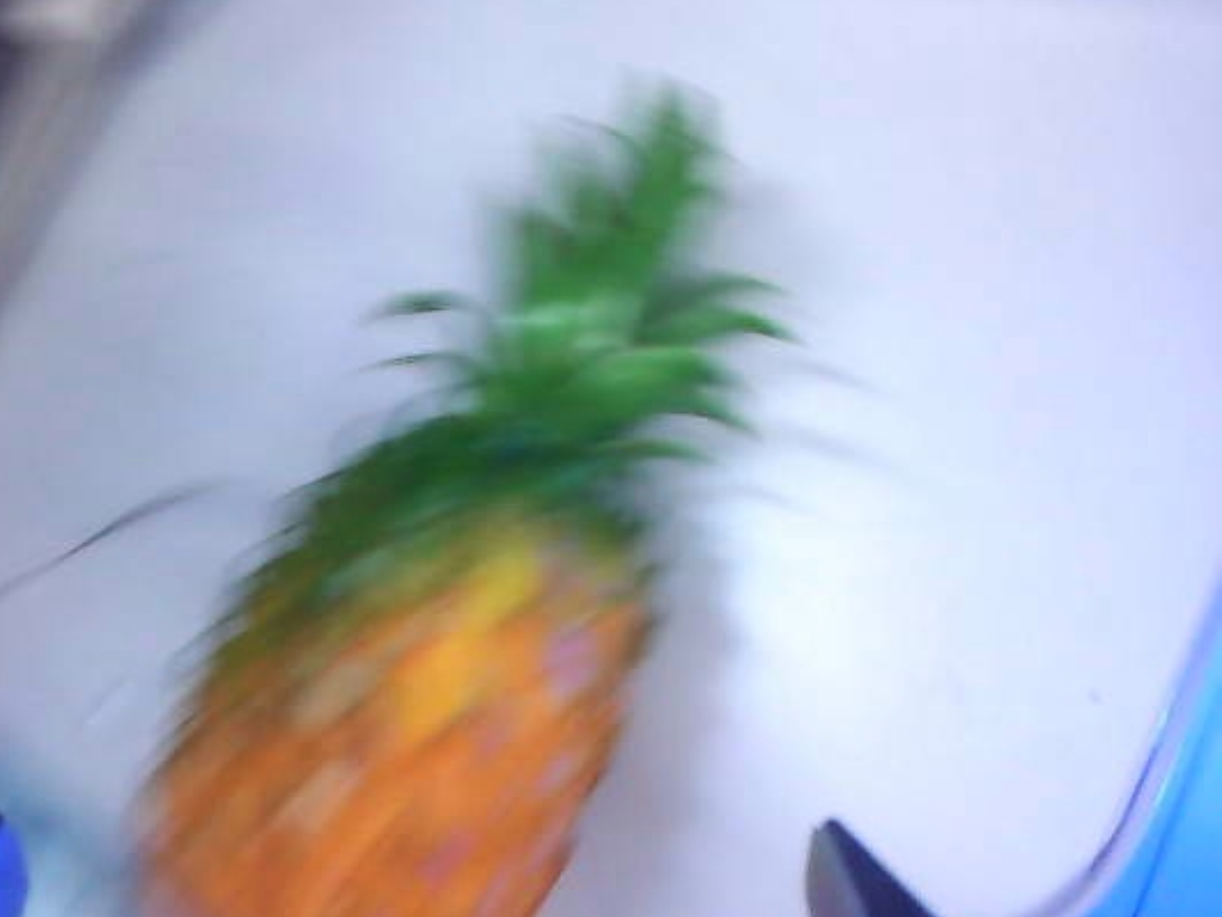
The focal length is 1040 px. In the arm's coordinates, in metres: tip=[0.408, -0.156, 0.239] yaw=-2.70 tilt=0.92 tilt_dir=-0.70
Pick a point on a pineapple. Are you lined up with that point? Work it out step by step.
Pineapple: pixel (387, 761)
Going straight down, the gripper lands at: (843, 784)
Gap right in the picture ≈ -0.074 m
Gap up in the picture ≈ 0.003 m
Picture right, in the arm's axes = (cos(yaw), sin(yaw)) = (cos(-2.70), sin(-2.70)) = (-0.904, -0.427)
Picture up, in the arm's axes = (-sin(yaw), cos(yaw)) = (0.427, -0.904)
Move = gap right * picture right + gap up * picture up = -0.074 * (-0.904, -0.427) + 0.003 * (0.427, -0.904) = (0.068, 0.029) m
New position = tip + move = (0.408, -0.156) + (0.068, 0.029) = (0.476, -0.127) m
Length of the move = sqrt(0.068^2 + 0.029^2) = 0.074 m
Lined up (within 0.02 m)? 0.074 >= 0.02, so no
